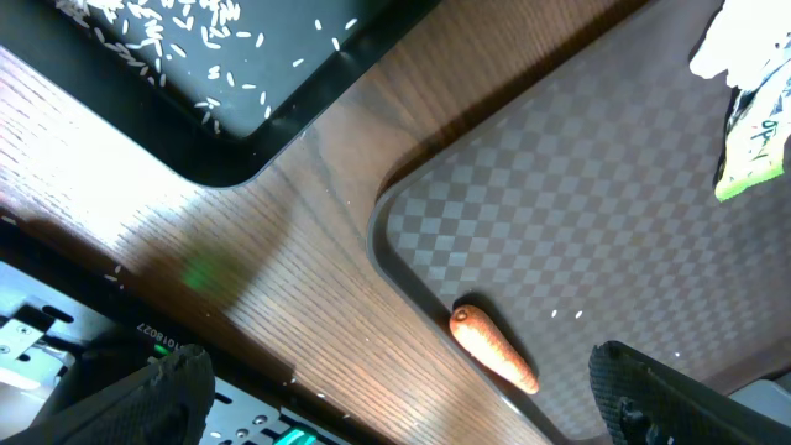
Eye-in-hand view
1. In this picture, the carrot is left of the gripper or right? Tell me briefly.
In the photo, the carrot is found to the right of the gripper.
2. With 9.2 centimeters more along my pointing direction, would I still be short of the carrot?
yes
